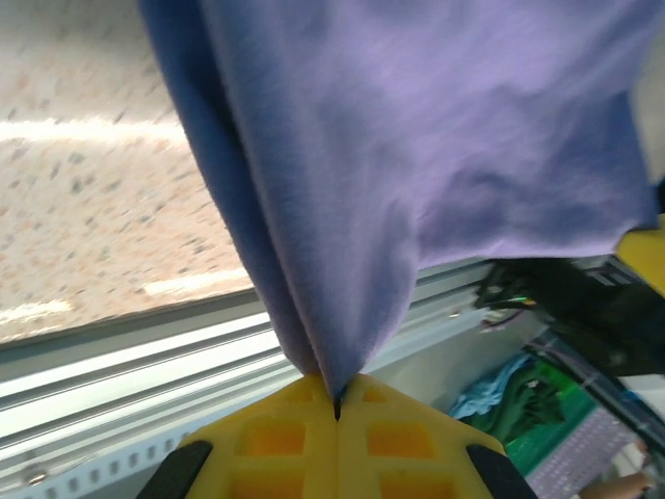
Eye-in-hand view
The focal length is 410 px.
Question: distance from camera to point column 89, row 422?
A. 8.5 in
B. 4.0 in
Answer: A

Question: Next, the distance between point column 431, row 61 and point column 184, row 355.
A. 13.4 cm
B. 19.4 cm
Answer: B

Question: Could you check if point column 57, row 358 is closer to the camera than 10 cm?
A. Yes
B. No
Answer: B

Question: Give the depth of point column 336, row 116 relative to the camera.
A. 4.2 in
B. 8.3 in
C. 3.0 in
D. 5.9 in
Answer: D

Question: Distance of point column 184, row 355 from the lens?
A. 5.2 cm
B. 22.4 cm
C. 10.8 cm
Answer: B

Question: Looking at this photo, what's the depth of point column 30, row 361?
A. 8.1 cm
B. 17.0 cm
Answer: B

